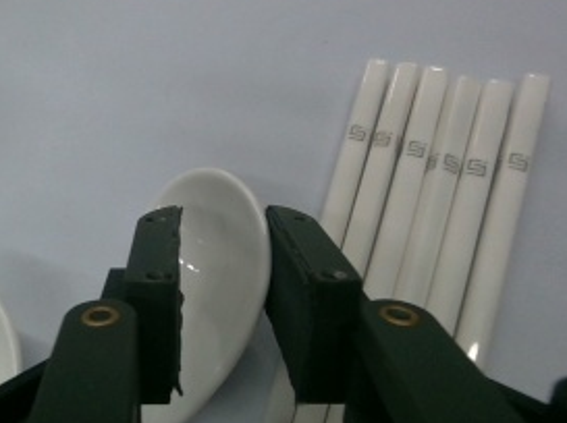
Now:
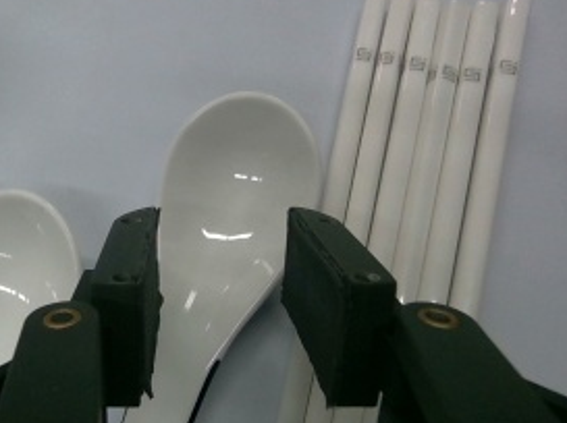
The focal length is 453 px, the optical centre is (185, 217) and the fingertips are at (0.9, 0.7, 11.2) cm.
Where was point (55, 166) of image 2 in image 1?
[18, 230]
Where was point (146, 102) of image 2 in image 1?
[122, 164]
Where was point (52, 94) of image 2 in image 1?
[27, 146]
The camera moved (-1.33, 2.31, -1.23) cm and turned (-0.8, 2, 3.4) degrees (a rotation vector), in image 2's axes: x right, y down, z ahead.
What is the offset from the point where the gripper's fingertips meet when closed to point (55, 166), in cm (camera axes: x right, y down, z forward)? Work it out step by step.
Match in image 1: (18, 230)
Lens distortion: small
Corrected for the turn = (18, 230) rotated by (0.8, -2, -3.4) degrees = (1, 234)
Shift in y = 234 - 166 = 68 px
Pixels from centre = 234 - 217 = 17 px
Depth = (focal length * move down - pixels from centre * move ahead) / shift = (453 * 2.31 - 17 * (-1.23)) / 68 = (1046.43 - (-20.91)) / 68 = 1067.34 / 68 = 15.7 cm
Right of the camera = (x - centre x) * depth / focal length = (55 - 185) * 15.7 / 453 = -4.5 cm
Down from the camera = (y - centre y) * depth / focal length = (166 - 217) * 15.7 / 453 = -1.8 cm
Offset = (right, down, depth) - fingertips = (-4.5, -1.8, 15.7) - (0.9, 0.7, 11.2) = (-5.4, -2.5, 4.5) cm
Would closing now pinch that exact spot? no
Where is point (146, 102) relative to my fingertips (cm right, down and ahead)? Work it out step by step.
Match in image 1: (122, 164)
Lens distortion: small
Corrected for the turn = (122, 164) rotated by (0.8, -2, -3.4) degrees = (102, 162)
Shift in y = 162 - 102 = 60 px
Pixels from centre = 162 - 217 = -55 px
Depth = (focal length * move down - pixels from centre * move ahead) / shift = (453 * 2.31 - (-55) * (-1.23)) / 60 = (1046.43 - 67.65) / 60 = 978.78 / 60 = 16.3 cm
Right of the camera = (x - centre x) * depth / focal length = (146 - 185) * 16.3 / 453 = -1.4 cm
Down from the camera = (y - centre y) * depth / focal length = (102 - 217) * 16.3 / 453 = -4.1 cm
Offset = (right, down, depth) - fingertips = (-1.4, -4.1, 16.3) - (0.9, 0.7, 11.2) = (-2.3, -4.8, 5.1) cm
Would closing now pinch that exact spot? no
